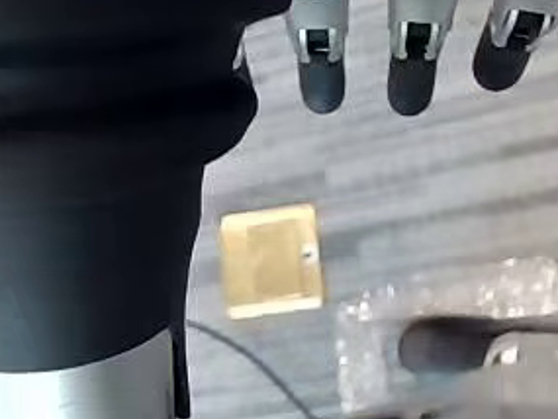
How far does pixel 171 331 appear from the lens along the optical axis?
0.255ft

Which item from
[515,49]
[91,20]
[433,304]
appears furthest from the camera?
[433,304]

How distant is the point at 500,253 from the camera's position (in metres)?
0.595

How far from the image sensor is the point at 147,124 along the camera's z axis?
0.181ft

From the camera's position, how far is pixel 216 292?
0.676 metres

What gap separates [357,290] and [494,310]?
0.466 feet

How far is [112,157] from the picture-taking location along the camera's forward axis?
0.054 m

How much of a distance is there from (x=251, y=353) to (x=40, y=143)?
2.027 feet

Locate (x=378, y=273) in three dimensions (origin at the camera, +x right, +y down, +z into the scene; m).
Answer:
(0.107, 0.068, 0.623)

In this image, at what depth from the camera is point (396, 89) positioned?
0.185m

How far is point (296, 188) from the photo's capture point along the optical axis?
0.670 meters

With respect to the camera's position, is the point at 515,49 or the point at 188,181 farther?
the point at 515,49

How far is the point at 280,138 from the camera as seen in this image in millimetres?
688

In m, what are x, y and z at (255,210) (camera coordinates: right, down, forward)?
(-0.026, 0.002, 0.681)

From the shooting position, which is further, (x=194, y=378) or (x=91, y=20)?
(x=194, y=378)

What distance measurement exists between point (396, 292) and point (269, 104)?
0.265 meters

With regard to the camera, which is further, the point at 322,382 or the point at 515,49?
the point at 322,382

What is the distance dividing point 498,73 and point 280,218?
498 mm

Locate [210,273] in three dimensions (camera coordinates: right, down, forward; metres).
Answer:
(-0.079, 0.074, 0.684)

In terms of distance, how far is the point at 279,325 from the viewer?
0.643 metres

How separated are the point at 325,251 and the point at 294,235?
0.040 metres

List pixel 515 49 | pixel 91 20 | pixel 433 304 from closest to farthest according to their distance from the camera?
pixel 91 20 → pixel 515 49 → pixel 433 304

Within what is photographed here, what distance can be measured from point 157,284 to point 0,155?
0.023 meters
